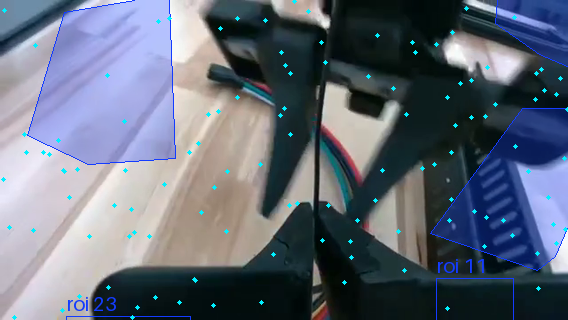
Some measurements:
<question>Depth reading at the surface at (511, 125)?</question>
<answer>137 millimetres</answer>
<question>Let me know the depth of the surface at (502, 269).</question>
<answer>207 millimetres</answer>
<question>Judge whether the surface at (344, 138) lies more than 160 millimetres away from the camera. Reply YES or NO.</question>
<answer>YES</answer>
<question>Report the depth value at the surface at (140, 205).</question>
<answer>192 millimetres</answer>
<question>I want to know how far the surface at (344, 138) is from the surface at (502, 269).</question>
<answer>160 millimetres</answer>
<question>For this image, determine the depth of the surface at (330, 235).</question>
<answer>79 millimetres</answer>
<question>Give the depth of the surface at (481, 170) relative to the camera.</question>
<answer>267 millimetres</answer>
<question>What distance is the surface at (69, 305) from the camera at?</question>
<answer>148 millimetres</answer>
